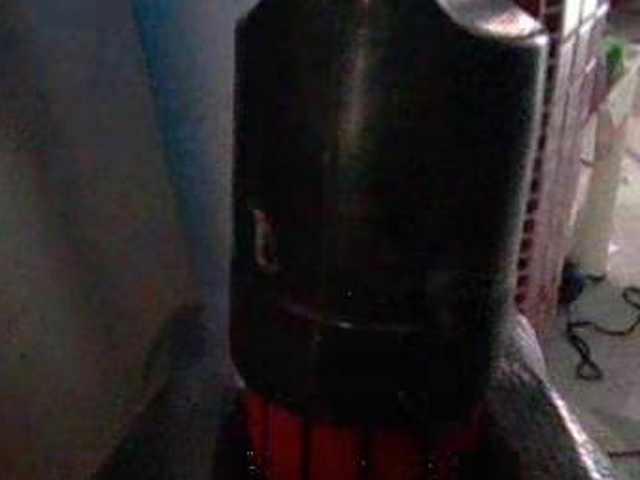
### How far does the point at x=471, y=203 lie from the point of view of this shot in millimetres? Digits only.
57

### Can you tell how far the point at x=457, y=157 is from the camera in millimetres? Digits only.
56

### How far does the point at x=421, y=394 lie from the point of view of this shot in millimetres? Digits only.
61

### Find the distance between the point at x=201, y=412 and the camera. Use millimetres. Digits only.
68

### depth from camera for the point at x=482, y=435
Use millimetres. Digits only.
68

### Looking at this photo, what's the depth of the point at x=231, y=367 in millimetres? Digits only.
74

